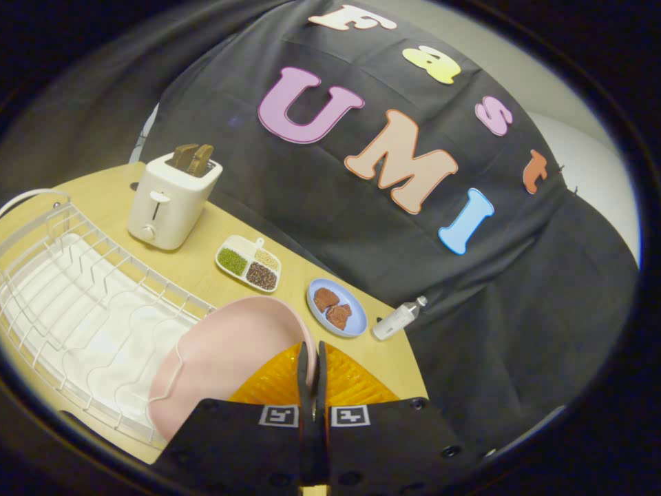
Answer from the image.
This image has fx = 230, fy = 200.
How far is the orange ribbed basket @ (345, 382) from where the picture was taken? (in centimeters) Format: JSON
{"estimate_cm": 8.6}
What is the distance between the camera and the white toaster @ (171, 202)? (in centimeters) Format: JSON
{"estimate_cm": 30.9}
What's the range from the camera to the blue dish @ (336, 307)? (in centimeters) Format: JSON
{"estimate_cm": 58.3}
How far does the camera sit from point (384, 257)? (in centimeters) Format: JSON
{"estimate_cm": 85.5}
Please tell me the depth of the table @ (193, 264) as seen from the camera. (in centimeters) Format: JSON
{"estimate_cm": 41.0}
How far into the scene is point (254, 139), counting from the camera? (in centimeters) Format: JSON
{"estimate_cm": 63.0}
What's the camera's distance to point (491, 193)? (in centimeters) Format: JSON
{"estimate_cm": 73.8}
